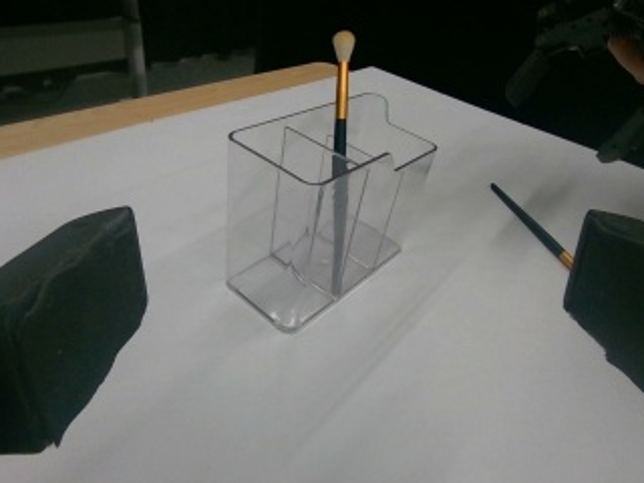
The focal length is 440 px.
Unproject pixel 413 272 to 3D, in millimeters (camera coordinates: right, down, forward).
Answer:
(66, 23, 316)

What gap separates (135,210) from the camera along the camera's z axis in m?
0.324

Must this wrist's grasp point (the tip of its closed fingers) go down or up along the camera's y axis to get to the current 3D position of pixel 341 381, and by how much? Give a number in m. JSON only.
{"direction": "down", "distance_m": 0.079}

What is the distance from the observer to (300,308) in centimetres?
24.7

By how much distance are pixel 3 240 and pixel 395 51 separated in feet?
3.443

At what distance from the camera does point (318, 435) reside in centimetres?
20.8

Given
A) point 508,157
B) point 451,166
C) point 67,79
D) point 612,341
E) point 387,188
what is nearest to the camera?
point 612,341

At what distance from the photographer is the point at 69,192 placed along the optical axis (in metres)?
0.329

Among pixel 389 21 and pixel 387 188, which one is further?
pixel 389 21

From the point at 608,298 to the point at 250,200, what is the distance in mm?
177

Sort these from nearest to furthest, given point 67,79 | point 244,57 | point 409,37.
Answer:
point 409,37, point 67,79, point 244,57

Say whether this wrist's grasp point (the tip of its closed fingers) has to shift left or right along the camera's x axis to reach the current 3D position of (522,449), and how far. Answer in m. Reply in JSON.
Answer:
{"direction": "right", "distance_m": 0.095}

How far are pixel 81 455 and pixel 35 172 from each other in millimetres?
247

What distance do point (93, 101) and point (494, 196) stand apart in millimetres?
2071

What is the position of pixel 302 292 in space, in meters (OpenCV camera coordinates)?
(-0.010, 0.028, 0.239)

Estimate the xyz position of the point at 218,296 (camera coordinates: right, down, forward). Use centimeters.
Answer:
(-6.4, 3.4, 27.0)

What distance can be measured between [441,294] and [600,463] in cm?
12.7

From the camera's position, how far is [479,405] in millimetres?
235

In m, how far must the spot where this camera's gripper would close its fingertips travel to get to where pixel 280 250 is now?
0.123

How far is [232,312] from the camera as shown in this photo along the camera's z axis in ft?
0.856

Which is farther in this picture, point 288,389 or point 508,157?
point 508,157

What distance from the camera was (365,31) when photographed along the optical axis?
118.2 centimetres

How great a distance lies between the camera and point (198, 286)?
27.3 cm

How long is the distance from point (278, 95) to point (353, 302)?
357 millimetres

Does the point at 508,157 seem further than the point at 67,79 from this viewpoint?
No

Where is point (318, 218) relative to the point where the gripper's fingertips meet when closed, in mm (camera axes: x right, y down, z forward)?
(-7, -6, 99)

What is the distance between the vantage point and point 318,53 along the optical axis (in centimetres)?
134.8
